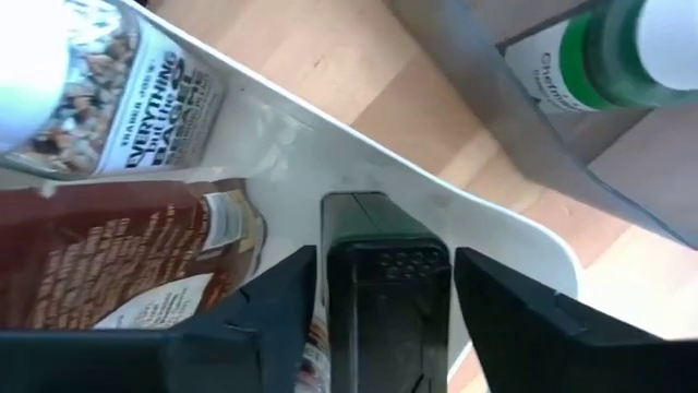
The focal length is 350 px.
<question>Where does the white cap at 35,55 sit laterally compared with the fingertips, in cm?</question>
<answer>5.9 centimetres left</answer>
